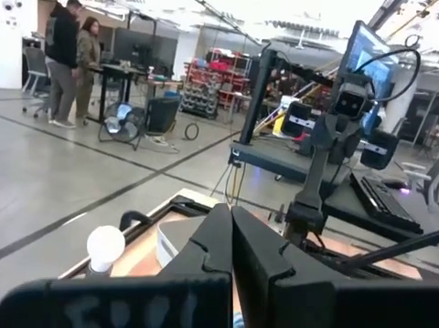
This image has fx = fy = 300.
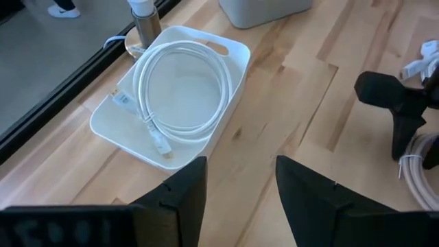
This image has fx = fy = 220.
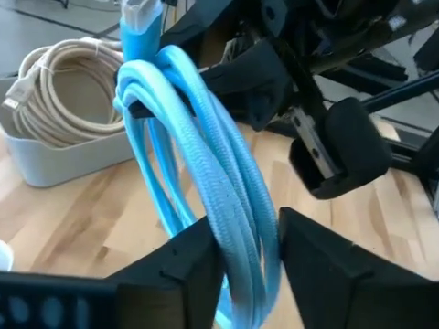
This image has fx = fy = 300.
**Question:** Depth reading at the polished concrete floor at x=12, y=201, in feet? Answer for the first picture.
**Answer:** Looks like 6.4 ft.

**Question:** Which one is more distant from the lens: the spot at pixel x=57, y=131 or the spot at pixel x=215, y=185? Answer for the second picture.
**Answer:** The spot at pixel x=57, y=131 is farther.

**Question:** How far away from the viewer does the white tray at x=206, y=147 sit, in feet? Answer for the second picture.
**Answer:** 0.9 ft or so.

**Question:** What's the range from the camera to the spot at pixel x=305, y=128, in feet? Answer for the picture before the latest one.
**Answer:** 1.1 ft or so.

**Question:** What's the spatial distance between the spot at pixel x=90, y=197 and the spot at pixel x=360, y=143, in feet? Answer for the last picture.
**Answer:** Estimated: 1.0 ft.

